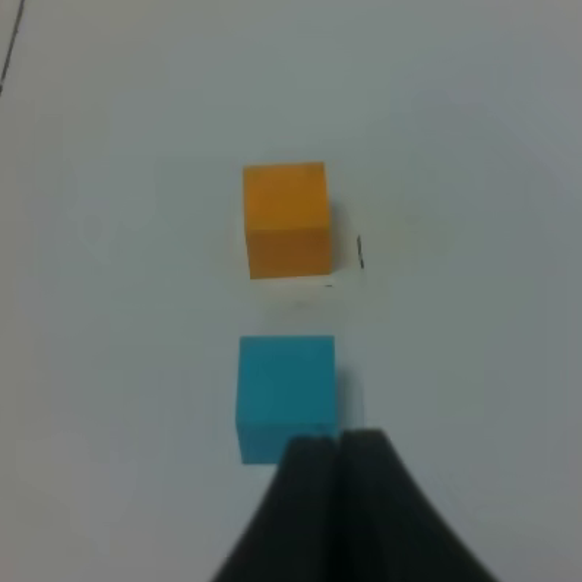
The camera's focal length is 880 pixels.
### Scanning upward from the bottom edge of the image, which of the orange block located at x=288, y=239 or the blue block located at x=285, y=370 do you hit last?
the orange block

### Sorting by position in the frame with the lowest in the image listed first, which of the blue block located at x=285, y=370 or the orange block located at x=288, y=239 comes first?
the blue block

